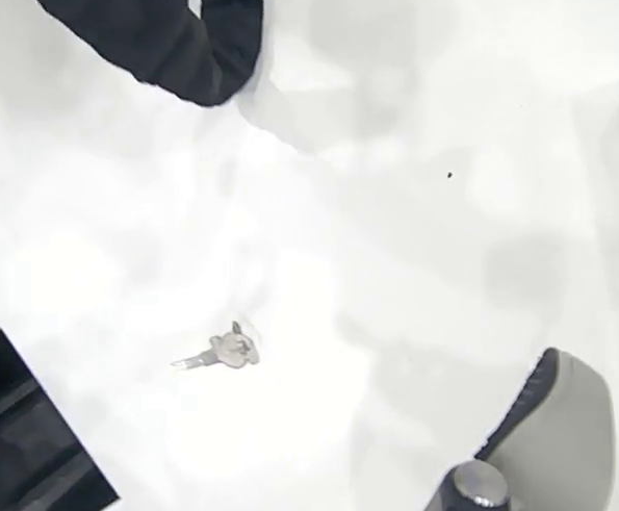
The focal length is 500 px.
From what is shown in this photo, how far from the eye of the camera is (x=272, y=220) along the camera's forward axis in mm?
307

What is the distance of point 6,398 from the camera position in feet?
2.314

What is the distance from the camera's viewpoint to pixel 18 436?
693 millimetres

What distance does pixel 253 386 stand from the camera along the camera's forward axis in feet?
1.043

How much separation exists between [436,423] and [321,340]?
0.085 m

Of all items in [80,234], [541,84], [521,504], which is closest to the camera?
[521,504]

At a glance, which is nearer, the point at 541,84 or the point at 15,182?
the point at 541,84

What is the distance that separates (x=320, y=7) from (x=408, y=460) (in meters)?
0.266

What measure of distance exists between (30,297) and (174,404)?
0.134 meters

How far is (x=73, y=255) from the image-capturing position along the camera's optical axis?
33.2 cm

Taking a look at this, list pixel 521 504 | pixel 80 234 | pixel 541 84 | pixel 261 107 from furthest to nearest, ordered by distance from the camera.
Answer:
pixel 80 234 → pixel 261 107 → pixel 541 84 → pixel 521 504

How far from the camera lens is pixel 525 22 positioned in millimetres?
279

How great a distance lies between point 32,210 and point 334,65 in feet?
0.730

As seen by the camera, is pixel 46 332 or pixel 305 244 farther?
pixel 46 332

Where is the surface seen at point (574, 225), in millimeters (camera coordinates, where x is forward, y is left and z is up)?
(281, -135, 15)

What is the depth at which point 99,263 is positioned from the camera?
1.080ft

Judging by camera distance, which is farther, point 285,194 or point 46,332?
point 46,332

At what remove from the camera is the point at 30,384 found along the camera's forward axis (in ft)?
2.354

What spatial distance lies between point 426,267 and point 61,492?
707 millimetres

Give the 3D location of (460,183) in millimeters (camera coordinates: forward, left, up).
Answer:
(289, -78, 37)

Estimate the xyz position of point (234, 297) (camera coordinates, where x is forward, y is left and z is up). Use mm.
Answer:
(315, 50, -26)

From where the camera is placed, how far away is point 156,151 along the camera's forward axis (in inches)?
12.43

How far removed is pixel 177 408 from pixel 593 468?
0.944ft
